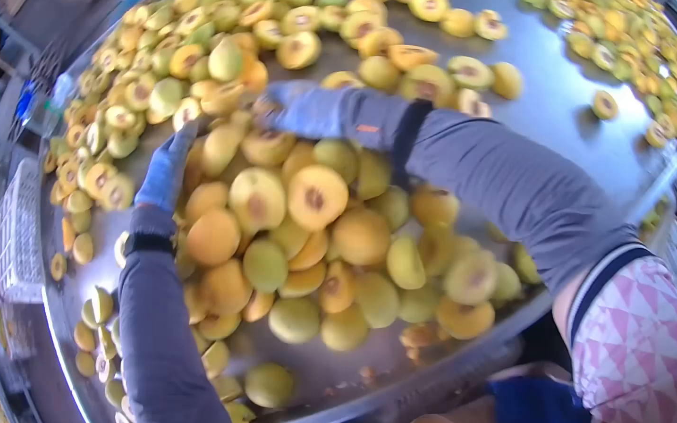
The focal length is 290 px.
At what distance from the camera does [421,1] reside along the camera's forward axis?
1.375 feet

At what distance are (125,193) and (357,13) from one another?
52.6 centimetres

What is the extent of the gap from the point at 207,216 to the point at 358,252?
0.570 ft

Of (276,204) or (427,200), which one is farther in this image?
(427,200)

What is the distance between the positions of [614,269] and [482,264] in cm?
18.2

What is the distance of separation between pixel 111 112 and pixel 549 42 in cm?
90.3

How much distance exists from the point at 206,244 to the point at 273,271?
8.2 centimetres

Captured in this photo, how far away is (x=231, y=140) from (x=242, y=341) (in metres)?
0.32

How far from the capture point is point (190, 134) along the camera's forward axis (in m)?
0.32

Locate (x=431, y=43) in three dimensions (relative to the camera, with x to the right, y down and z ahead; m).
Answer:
(0.170, -0.321, 0.463)

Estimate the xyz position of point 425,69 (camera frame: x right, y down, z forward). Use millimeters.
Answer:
(124, -211, 377)

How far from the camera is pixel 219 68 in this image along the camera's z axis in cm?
39.4

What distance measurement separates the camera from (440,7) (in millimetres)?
417

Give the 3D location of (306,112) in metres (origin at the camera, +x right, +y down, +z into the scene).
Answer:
(-0.036, -0.110, 0.308)

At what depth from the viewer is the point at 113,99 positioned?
0.40 metres

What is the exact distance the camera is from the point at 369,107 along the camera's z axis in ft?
0.91

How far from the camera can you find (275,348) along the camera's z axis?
47.5 centimetres

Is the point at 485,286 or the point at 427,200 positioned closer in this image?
the point at 485,286

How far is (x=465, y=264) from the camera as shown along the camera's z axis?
297 mm

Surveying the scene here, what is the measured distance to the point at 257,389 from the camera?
0.33 metres
